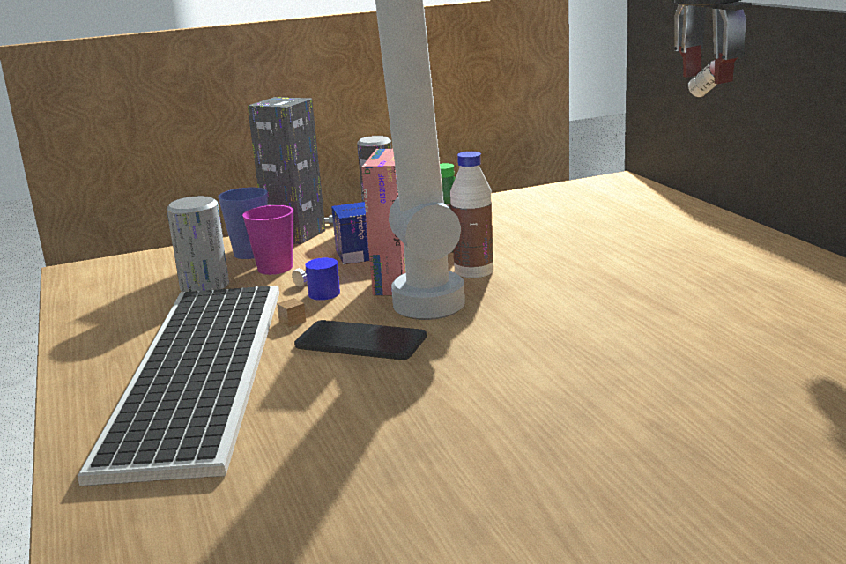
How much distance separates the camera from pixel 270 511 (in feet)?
2.54

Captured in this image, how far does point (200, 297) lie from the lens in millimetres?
1194

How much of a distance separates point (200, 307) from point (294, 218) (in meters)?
0.29

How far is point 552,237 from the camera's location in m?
1.38

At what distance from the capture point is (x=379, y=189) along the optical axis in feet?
3.79

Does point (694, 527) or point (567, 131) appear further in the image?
point (567, 131)

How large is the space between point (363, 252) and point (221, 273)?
0.20m

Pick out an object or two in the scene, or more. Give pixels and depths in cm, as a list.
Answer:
- can [197,244]: 121.5 cm

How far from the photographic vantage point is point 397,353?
102.6 cm

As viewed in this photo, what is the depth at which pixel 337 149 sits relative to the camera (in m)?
1.76

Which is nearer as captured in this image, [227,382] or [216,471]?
[216,471]

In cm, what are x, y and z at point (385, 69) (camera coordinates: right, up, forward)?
(-4.2, 23.9, 104.4)

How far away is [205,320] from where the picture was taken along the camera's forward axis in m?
1.12

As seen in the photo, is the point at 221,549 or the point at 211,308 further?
the point at 211,308

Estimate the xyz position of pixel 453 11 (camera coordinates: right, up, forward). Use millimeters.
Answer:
(57, 510, 1756)

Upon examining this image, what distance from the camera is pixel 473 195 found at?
47.52 inches

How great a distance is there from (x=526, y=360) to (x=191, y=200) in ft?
1.69

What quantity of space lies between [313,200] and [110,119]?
0.43m
